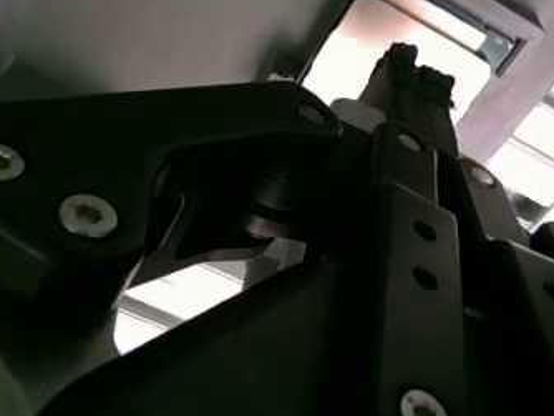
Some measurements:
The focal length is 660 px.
1. Checking: how far is point (241, 63) from my camera right now?
0.193 meters.
2. Checking: how far is point (455, 67) from my camera right now?
0.170 meters.
3. Checking: how far is point (27, 198) from my camera right now?
0.076 meters.
4. Checking: how far is point (170, 101) from my camera right now?
0.102 meters.
